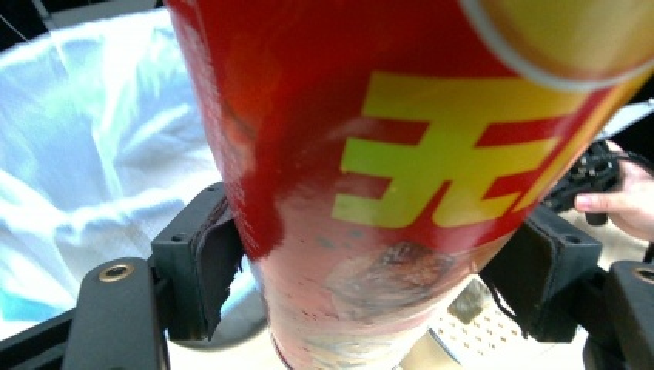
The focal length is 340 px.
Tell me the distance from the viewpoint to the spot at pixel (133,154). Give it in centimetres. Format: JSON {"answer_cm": 32.8}
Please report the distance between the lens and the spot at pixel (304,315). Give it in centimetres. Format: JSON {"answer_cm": 7.9}
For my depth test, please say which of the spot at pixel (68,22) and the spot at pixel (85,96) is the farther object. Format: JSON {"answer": "spot at pixel (68,22)"}
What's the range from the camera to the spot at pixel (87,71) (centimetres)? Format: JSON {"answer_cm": 28.7}
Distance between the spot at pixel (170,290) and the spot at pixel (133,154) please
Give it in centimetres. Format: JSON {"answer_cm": 30.6}
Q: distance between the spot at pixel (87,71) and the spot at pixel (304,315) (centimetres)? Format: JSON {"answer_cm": 31.7}
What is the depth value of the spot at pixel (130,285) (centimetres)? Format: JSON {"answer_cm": 6.3}
